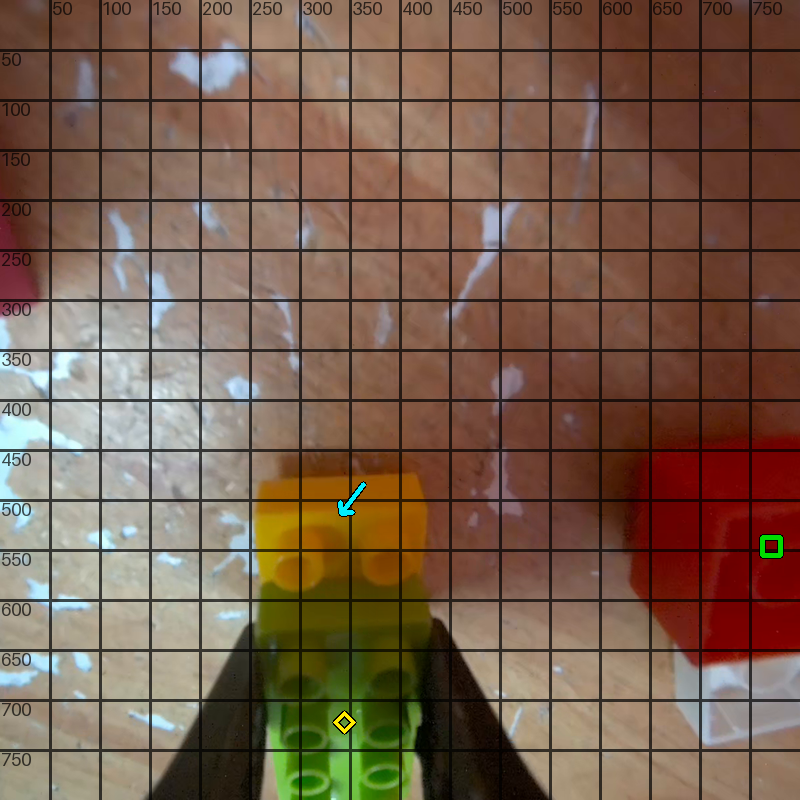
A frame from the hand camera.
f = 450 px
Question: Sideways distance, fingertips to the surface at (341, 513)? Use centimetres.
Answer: left by 0.1 cm

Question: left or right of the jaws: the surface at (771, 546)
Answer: right

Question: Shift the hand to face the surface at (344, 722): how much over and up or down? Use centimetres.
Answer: left by 0.0 cm; down by 0.6 cm

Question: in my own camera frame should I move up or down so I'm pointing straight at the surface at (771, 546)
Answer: up

